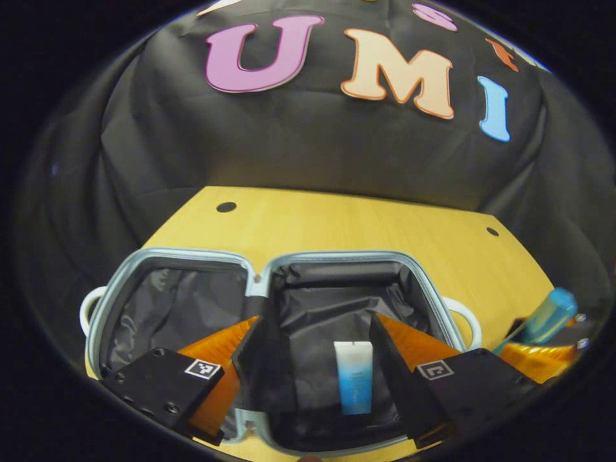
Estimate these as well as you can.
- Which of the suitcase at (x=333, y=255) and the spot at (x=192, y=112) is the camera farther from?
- The spot at (x=192, y=112).
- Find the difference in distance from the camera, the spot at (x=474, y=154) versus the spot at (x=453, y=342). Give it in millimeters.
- 311 mm.
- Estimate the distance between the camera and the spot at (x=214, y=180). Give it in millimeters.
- 607 mm.
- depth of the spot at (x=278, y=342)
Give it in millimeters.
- 217 mm.
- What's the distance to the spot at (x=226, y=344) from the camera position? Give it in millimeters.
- 91 mm.
